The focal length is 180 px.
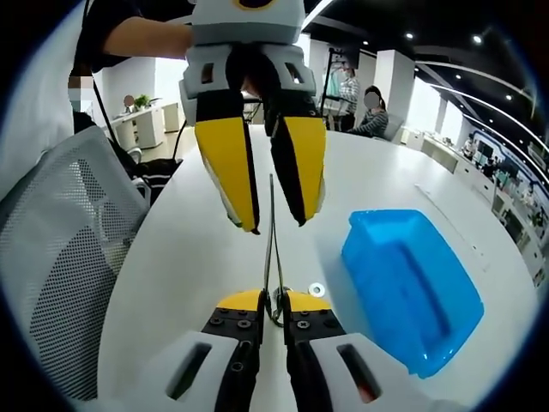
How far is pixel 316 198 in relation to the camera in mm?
78

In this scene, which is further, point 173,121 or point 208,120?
point 173,121

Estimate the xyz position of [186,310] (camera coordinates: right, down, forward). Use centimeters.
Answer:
(-7.6, 8.7, 12.5)

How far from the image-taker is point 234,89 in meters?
0.076

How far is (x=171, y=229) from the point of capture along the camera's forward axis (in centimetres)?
19.7

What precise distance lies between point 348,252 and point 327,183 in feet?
0.572

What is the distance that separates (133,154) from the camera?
80.4cm

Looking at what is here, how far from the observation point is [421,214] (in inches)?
6.97

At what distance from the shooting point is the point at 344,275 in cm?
16.9

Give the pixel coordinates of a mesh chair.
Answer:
[60,257]

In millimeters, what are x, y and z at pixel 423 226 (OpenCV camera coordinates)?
(187, 21, 173)

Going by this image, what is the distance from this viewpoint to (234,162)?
68mm

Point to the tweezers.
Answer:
(272, 239)

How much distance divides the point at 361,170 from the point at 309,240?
28.2 centimetres

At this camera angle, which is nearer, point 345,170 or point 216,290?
point 216,290

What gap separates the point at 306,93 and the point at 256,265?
0.153 meters

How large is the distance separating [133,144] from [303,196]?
3.879m

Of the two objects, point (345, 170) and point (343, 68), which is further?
point (343, 68)

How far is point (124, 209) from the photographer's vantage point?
7.42 inches
